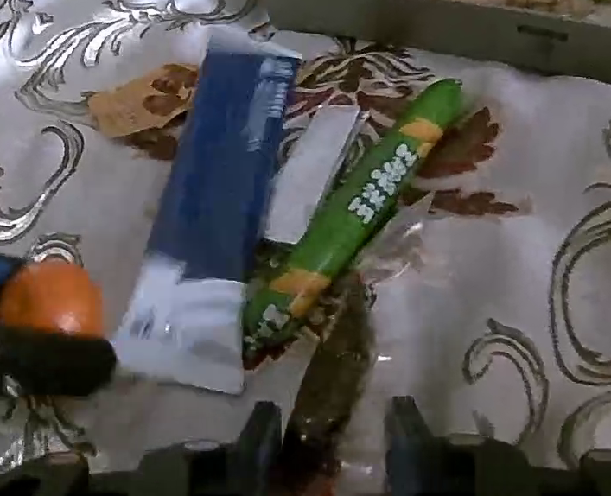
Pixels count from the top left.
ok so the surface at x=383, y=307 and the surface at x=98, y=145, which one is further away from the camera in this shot surface at x=98, y=145
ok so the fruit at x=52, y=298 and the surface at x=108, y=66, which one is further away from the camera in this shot surface at x=108, y=66
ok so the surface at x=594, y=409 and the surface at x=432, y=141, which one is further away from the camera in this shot surface at x=432, y=141
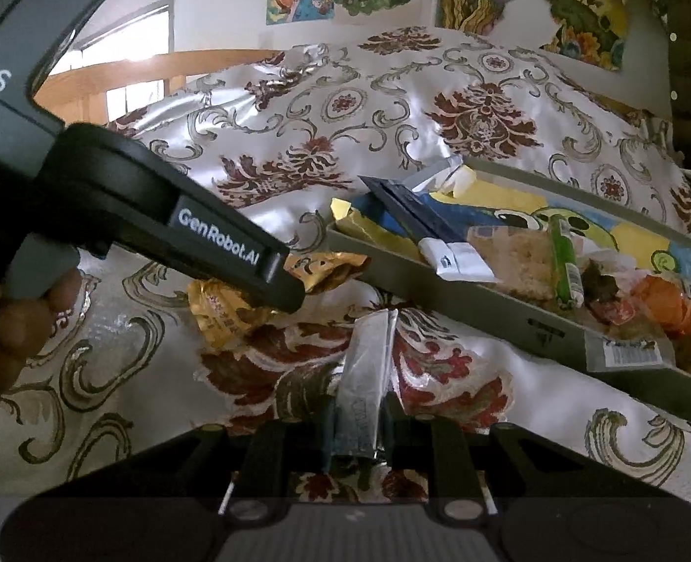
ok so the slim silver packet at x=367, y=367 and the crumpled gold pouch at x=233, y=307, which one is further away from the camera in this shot crumpled gold pouch
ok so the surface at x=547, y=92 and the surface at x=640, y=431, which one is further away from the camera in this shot surface at x=547, y=92
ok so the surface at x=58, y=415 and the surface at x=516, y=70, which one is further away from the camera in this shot surface at x=516, y=70
